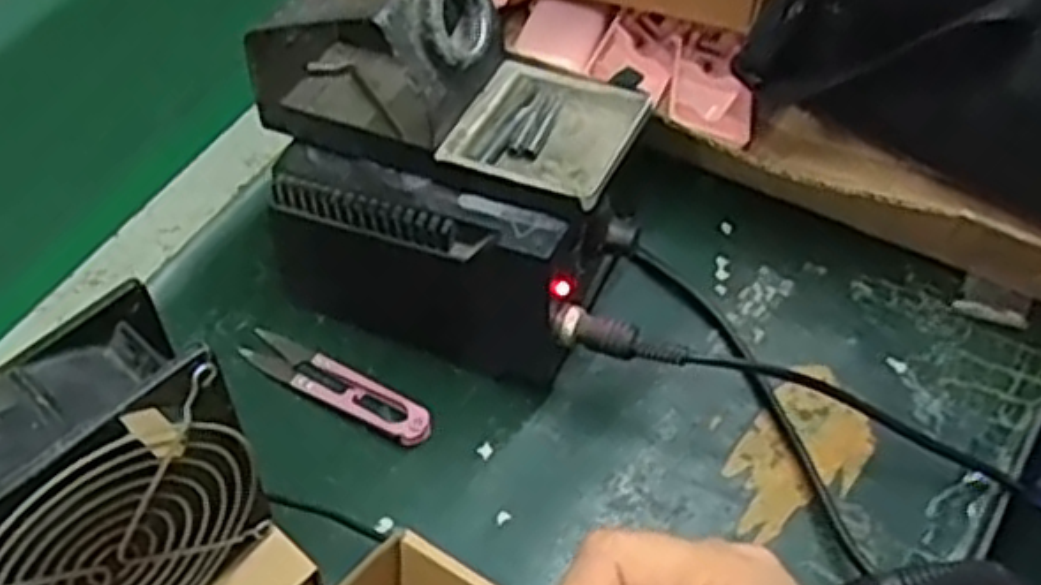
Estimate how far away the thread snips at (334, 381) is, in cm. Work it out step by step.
Opposite edges: (244, 345), (428, 439)
Actual span ≈ 9.9 cm
Span in the image = sqrt((428 - 244)^2 + (439 - 345)^2) = 207 px
Focal length ≈ 1070 px
Depth = focal length * actual span / span in the image = 1070 * 9.9 / 207 = 51.2 cm
